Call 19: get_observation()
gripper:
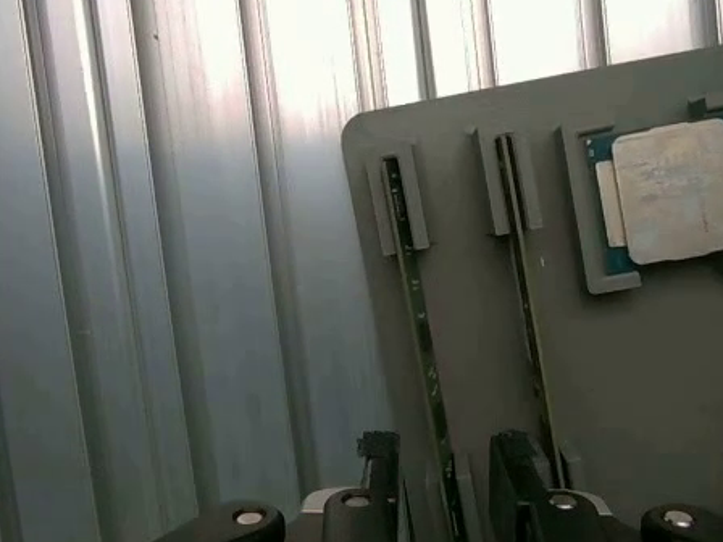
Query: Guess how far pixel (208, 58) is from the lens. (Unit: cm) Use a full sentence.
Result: Relative to the camera, pixel (208, 58) sits at a depth of 23.3 centimetres.
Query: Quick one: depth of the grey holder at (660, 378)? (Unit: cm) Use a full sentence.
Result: Measured from the camera, the grey holder at (660, 378) is 21.8 centimetres away.
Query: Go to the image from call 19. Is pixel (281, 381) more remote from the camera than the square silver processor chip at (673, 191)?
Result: Yes
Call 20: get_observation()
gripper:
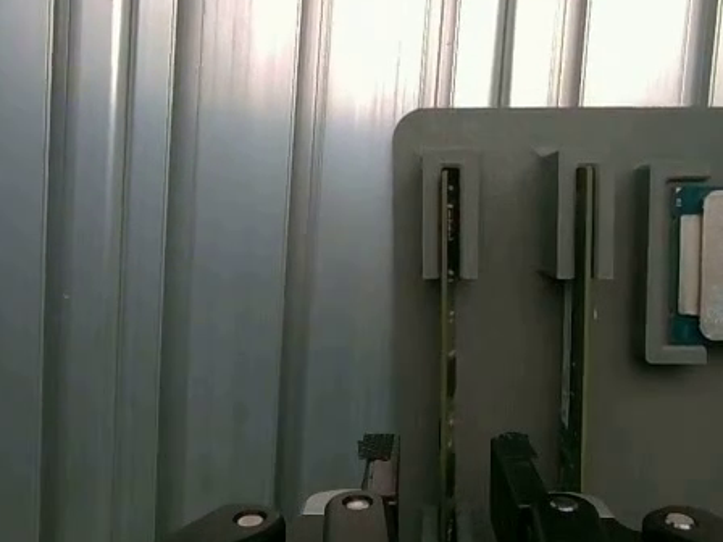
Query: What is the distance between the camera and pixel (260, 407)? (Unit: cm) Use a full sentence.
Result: The scene depth at pixel (260, 407) is 21.1 centimetres.
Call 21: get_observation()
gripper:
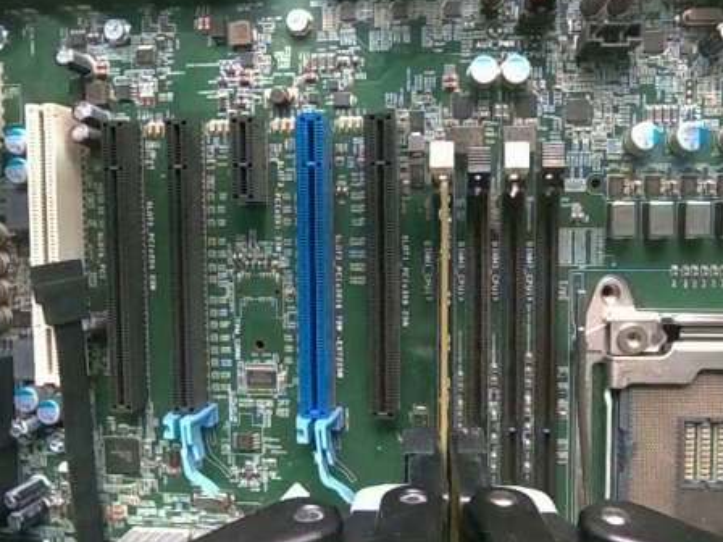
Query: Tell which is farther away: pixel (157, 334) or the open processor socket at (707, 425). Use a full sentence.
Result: Comparing how far pixel (157, 334) and the open processor socket at (707, 425) are from the camera, the farther is pixel (157, 334).
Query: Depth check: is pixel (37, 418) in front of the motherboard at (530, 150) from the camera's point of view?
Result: No
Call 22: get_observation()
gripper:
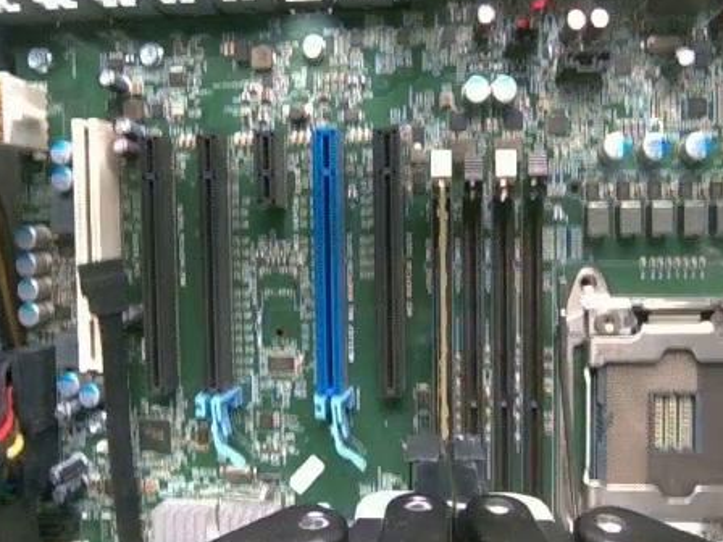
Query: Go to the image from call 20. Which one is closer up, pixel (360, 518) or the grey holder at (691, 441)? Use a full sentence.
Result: Between pixel (360, 518) and the grey holder at (691, 441), the one more in the foreground is pixel (360, 518).
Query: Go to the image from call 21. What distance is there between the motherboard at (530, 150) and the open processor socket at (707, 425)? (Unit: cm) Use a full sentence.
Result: The actual distance between the motherboard at (530, 150) and the open processor socket at (707, 425) is close to 9.6 centimetres.
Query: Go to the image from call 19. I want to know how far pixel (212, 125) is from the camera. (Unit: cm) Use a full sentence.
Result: The distance from the camera to pixel (212, 125) comes out to 23.5 centimetres.
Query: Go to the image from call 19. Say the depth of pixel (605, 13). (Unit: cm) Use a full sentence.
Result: From the lens, pixel (605, 13) is about 21.7 centimetres away.
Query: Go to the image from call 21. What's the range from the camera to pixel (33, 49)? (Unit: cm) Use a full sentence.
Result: The image puts pixel (33, 49) at a depth of 20.8 centimetres.
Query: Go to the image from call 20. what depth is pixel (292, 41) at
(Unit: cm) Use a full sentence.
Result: In camera coordinates, pixel (292, 41) has a depth of 20.0 centimetres.
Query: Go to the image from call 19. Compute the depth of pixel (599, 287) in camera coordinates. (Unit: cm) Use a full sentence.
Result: The range from the camera to pixel (599, 287) is 20.8 centimetres.
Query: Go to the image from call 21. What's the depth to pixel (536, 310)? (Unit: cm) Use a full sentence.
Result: Pixel (536, 310) lies at roughly 18.7 centimetres from the camera.
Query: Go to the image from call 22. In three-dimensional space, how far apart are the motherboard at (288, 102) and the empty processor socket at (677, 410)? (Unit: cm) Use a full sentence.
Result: The empty processor socket at (677, 410) lies at a distance from the motherboard at (288, 102) of about 17.0 centimetres.
